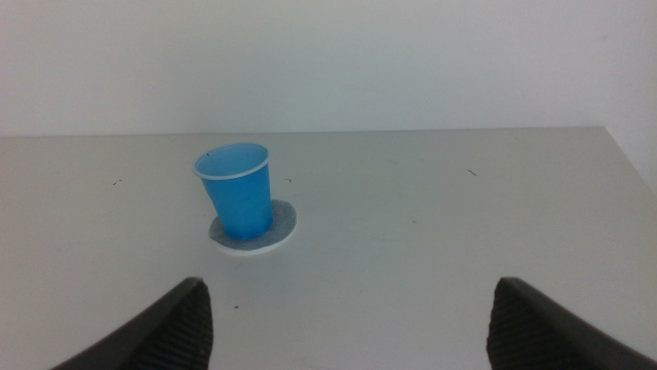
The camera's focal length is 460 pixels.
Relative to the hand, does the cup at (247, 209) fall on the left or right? Left.
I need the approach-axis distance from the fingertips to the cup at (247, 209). Around 11.3 inches.
